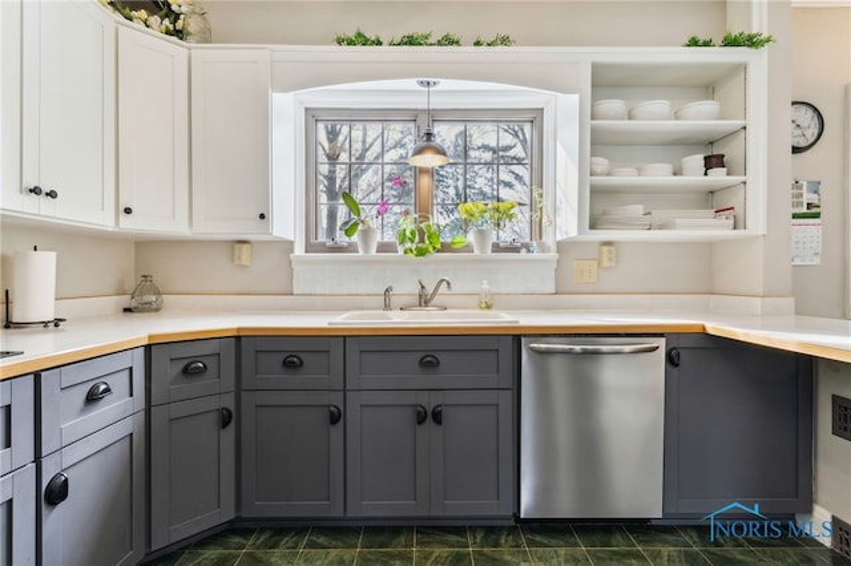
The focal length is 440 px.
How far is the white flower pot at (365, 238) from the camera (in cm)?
241.4
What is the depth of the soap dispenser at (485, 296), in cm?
240.0
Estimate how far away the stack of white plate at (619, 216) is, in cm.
225.2
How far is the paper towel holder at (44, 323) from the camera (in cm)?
168.9
